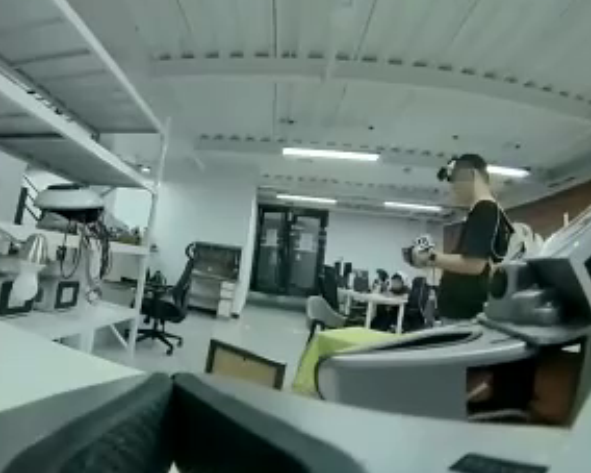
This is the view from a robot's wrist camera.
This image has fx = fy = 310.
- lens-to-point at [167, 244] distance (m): 4.4
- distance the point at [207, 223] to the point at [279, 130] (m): 1.7
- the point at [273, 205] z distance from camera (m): 5.0
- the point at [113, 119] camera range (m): 1.7
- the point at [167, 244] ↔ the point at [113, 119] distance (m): 3.0
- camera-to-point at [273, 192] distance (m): 5.0
